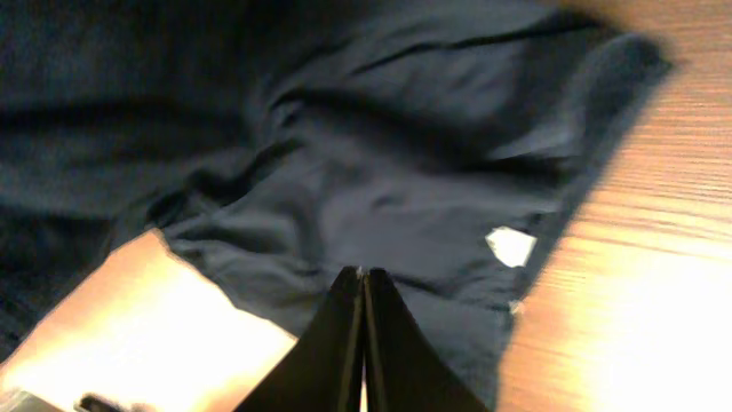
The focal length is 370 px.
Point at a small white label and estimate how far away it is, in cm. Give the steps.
Location: (509, 242)
Edge pixels: (485, 237), (529, 254)
Apparent size = √((529 − 485)² + (254 − 237)²) = 47 px
Real size ≈ 2.6 cm
Depth = focal length × real size / apparent size = 370 × 2.6 / 47 = 20.5 cm
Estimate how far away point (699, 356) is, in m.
0.194
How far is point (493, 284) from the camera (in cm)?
23.2
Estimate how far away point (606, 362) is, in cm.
21.5
